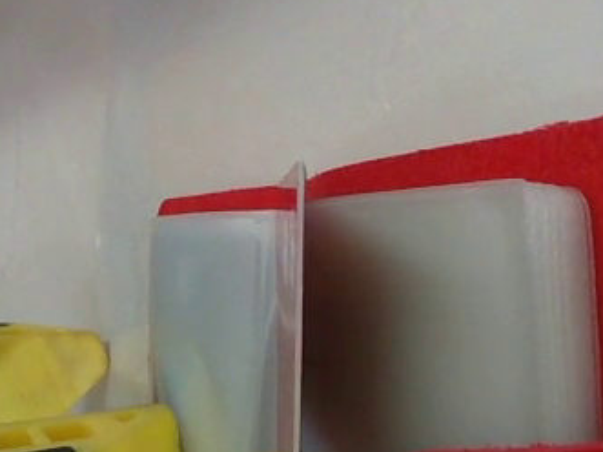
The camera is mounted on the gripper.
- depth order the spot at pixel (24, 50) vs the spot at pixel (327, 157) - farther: the spot at pixel (24, 50)
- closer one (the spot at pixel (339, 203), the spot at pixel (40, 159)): the spot at pixel (339, 203)
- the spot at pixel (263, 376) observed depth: 14.1 centimetres
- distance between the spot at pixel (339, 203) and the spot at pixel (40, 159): 27.6 centimetres
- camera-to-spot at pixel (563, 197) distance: 8.6 centimetres
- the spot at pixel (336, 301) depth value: 12.3 centimetres
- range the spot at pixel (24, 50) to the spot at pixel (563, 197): 39.7 centimetres
